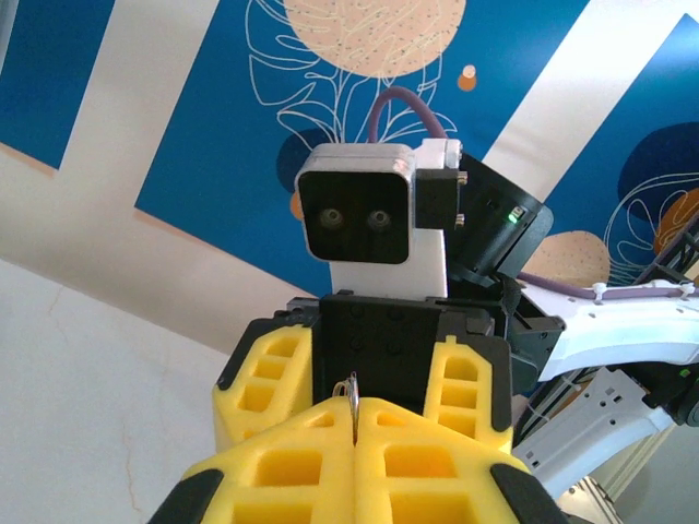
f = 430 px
**Question:** What distance separates the spot at pixel (x=75, y=343) from the camera?
**Answer:** 21.1 in

**Question:** Along the viewing direction, how far away is the spot at pixel (x=235, y=60)?
**Answer:** 22.4 in

**Question:** Can you estimate how far the spot at pixel (x=92, y=242) is from the spot at pixel (x=523, y=324)?
**Answer:** 25.0 in

**Question:** Camera distance of the spot at pixel (x=523, y=324)?
**Answer:** 11.3 in

**Question:** So how far away from us is the spot at pixel (x=443, y=85) in this picture?
**Answer:** 23.5 in

